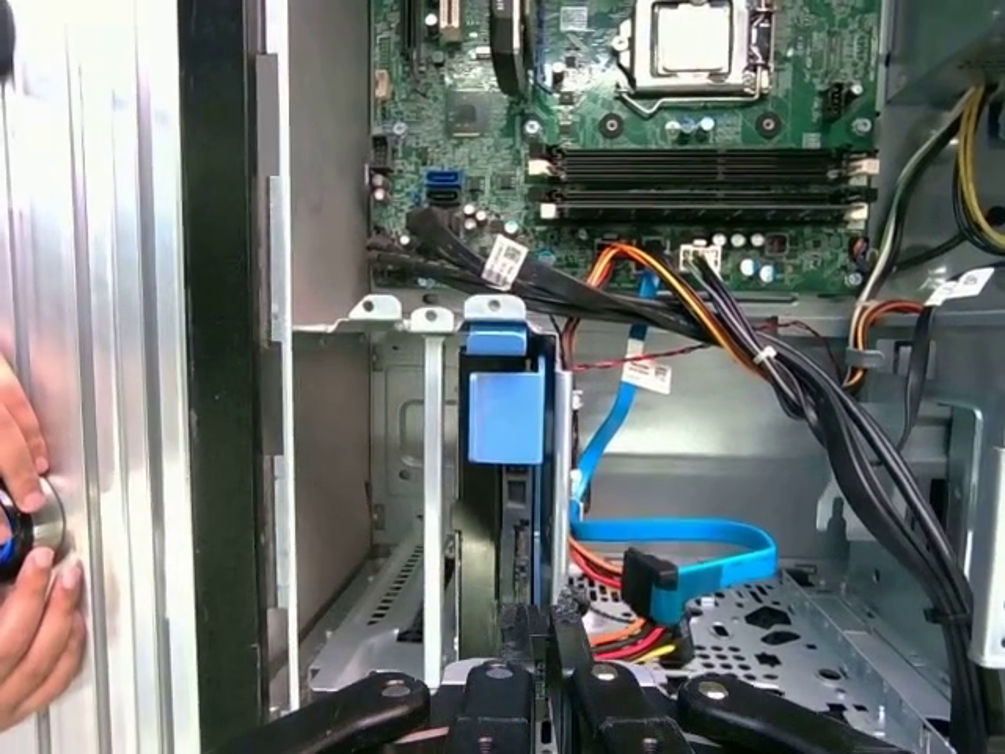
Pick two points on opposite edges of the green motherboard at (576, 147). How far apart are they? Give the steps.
Physical size ~ 23.4 cm
Edges: (382, 147), (872, 147)
Size in pixels = 872 - 382 = 490 px
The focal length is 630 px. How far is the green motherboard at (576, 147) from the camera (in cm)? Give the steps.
Distance = focal length * physical size / size in pixels = 630 * 23.4 / 490 = 30.1 cm
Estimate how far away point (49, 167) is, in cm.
34.5
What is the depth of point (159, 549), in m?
0.364
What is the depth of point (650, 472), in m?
0.335
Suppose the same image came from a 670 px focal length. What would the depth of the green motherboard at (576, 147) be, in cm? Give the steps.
Distance = focal length * physical size / size in pixels = 670 * 23.4 / 490 = 32.0 cm
